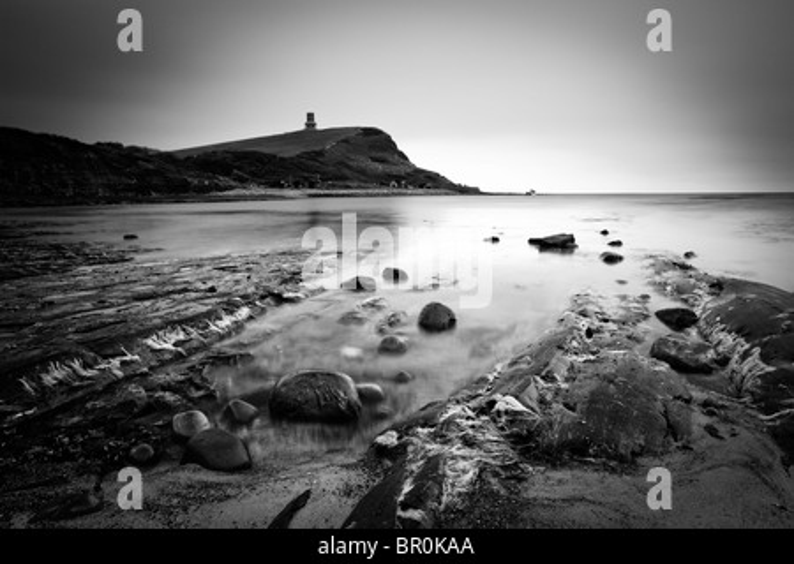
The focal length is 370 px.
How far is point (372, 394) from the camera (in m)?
3.912
